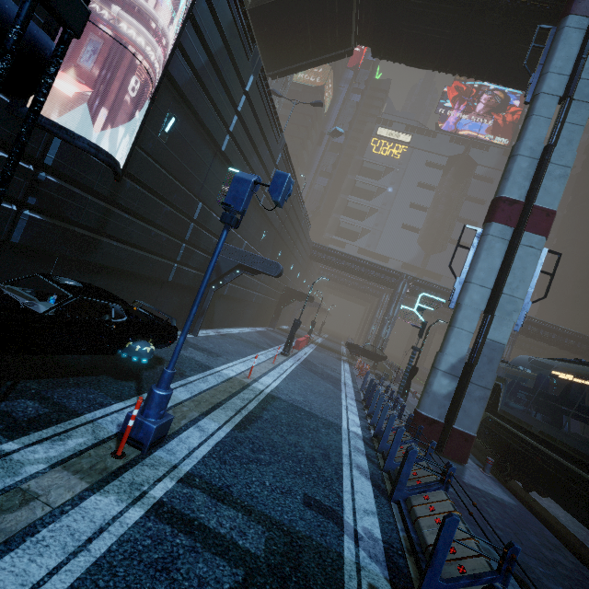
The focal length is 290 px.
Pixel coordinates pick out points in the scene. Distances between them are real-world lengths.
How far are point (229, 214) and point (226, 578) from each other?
17.0 feet

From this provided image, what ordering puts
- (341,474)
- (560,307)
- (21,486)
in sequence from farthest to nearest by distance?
(560,307), (341,474), (21,486)

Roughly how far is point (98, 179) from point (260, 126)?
9.70 m

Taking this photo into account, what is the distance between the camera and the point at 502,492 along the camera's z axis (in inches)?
384

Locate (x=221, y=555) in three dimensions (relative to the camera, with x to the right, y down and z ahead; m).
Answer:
(-0.93, 3.31, 3.73)

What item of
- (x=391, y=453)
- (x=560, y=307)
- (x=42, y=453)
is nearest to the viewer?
(x=42, y=453)

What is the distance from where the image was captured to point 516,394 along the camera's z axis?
13.5m

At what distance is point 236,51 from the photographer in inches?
436

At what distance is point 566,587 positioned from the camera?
19.3 feet

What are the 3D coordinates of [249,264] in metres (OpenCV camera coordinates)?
(-2.21, -1.48, 14.56)

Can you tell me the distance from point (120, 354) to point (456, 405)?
11701mm

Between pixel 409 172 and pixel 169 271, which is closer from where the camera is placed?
pixel 169 271

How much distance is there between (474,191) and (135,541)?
9158cm

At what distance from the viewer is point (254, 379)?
1162 cm

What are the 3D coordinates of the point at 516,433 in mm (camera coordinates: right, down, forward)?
(8331, 5226, 11039)

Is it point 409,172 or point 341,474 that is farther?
point 409,172

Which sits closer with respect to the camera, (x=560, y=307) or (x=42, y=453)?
(x=42, y=453)

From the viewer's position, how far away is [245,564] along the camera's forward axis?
373 centimetres

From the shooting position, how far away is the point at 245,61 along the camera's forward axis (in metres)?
11.8

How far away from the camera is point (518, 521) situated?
26.5ft

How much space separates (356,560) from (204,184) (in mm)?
12844

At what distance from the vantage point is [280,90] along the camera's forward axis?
45000 millimetres

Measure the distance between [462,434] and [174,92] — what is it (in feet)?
50.6
